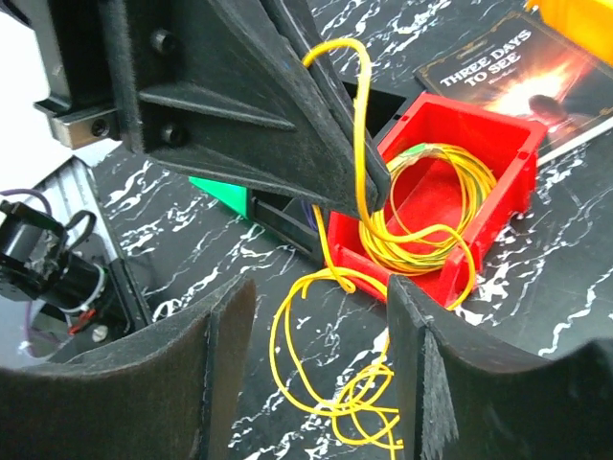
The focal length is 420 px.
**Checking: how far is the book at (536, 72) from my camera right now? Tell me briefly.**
The book at (536, 72) is at a depth of 0.427m.

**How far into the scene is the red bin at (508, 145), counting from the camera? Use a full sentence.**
The red bin at (508, 145) lies at roughly 0.340m from the camera.

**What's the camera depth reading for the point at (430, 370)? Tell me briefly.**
The scene depth at the point at (430, 370) is 0.073m.

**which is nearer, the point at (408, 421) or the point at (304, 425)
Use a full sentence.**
In the comparison between the point at (408, 421) and the point at (304, 425), the closer to the camera is the point at (408, 421).

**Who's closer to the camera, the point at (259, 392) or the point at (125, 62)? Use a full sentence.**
In the comparison between the point at (259, 392) and the point at (125, 62), the closer to the camera is the point at (125, 62).

